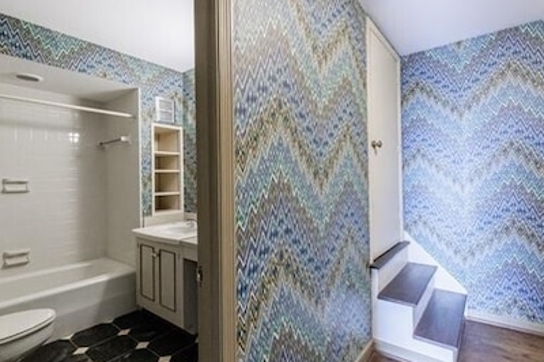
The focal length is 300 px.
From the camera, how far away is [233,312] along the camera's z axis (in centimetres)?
103

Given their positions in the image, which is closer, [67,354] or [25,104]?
[67,354]

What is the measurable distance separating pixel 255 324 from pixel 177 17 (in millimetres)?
2147

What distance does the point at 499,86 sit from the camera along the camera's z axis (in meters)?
2.37

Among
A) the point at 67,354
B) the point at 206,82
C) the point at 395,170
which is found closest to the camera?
the point at 206,82

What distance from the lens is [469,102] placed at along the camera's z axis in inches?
99.1

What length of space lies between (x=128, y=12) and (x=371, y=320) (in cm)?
281

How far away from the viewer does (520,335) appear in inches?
88.3

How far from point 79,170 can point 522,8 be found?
4206 mm

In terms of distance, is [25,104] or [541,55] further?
[25,104]

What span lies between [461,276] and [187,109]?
315 cm

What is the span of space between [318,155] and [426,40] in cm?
186

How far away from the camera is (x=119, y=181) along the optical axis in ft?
10.9

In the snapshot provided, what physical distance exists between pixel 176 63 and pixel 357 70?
191 cm

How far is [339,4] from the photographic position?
1.82m

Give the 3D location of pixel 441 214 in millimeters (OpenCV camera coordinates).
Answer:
(1585, 305, 2705)

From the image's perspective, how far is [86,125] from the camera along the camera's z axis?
3.40 meters

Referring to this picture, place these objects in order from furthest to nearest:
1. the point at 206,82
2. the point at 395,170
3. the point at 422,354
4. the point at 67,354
the point at 395,170, the point at 67,354, the point at 422,354, the point at 206,82

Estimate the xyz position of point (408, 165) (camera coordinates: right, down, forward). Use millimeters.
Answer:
(1364, -158, 2889)

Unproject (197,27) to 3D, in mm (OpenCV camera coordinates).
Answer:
(-250, -534, 1056)

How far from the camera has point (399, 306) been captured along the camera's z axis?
2.01 meters

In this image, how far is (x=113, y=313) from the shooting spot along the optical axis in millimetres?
2787

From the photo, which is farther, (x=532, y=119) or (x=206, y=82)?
(x=532, y=119)
